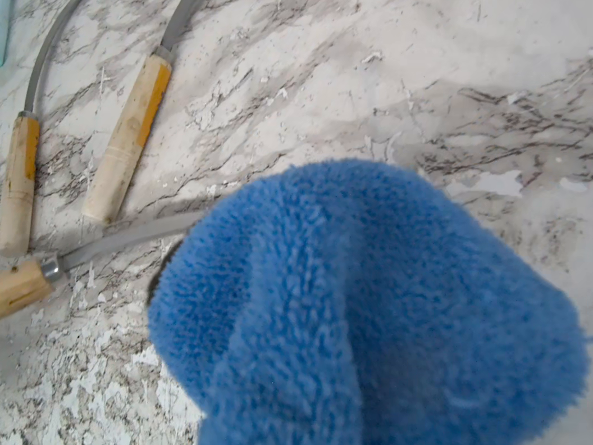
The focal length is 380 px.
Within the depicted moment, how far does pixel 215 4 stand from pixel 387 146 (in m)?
0.20

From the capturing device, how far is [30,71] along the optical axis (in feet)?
1.34

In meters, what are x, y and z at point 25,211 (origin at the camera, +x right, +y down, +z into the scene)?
(-0.238, -0.008, 0.321)

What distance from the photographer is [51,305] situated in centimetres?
29.3

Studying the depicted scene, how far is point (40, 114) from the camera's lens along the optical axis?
1.230 ft

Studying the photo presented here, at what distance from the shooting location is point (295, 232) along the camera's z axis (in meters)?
0.07

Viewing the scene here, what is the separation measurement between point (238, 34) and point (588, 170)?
23.6 cm

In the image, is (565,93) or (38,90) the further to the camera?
(38,90)

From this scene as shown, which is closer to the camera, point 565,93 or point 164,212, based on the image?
point 565,93

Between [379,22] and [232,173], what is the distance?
0.421 feet

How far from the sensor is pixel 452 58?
0.21 meters

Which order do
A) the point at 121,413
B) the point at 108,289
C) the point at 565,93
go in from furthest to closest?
the point at 108,289 > the point at 121,413 > the point at 565,93

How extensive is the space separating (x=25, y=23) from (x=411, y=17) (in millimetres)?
461

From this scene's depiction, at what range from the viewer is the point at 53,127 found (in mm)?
359

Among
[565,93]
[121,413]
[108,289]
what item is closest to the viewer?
[565,93]

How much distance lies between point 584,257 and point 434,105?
98mm

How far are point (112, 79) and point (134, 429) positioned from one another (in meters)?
0.27

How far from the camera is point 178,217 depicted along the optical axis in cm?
25.8

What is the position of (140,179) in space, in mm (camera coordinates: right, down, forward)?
(-122, -31, 289)

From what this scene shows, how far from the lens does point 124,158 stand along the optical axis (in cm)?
27.7

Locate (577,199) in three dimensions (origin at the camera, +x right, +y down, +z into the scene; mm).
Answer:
(124, -9, 171)

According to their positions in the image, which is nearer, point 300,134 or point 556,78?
point 556,78

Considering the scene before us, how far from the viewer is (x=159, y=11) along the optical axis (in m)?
0.34
